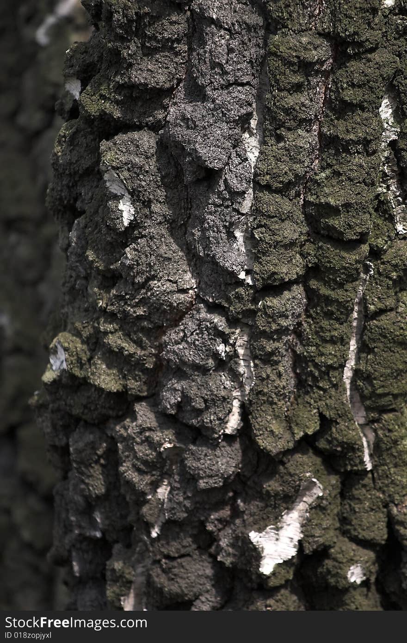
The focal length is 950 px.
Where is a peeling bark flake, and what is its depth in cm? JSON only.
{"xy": [286, 530], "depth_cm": 52.9}
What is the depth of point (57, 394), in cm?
56.5
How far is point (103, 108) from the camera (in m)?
0.512
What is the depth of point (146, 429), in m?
0.529
